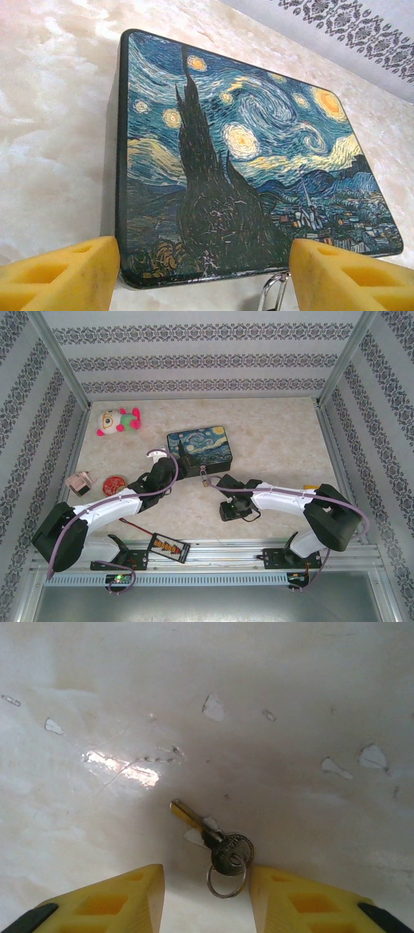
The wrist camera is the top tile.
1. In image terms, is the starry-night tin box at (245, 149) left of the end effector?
No
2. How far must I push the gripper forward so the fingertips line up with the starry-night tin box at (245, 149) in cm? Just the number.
10.1
